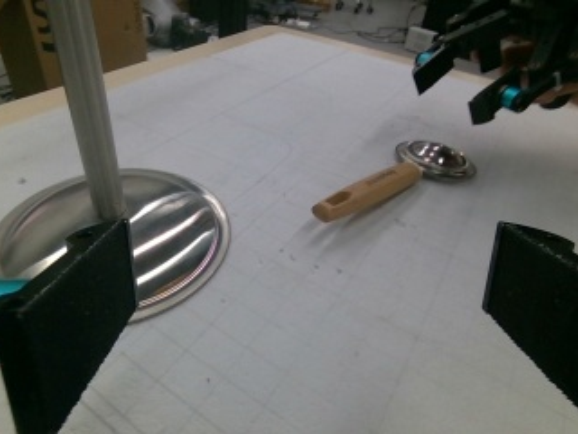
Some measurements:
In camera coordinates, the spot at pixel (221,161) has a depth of 34 centimeters.
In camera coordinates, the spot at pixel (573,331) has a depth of 7 centimeters.
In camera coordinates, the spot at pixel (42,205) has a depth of 25 centimeters.
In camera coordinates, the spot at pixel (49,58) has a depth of 144 centimeters.
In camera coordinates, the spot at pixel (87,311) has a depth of 7 centimeters.
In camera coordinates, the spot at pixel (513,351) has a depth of 22 centimeters.
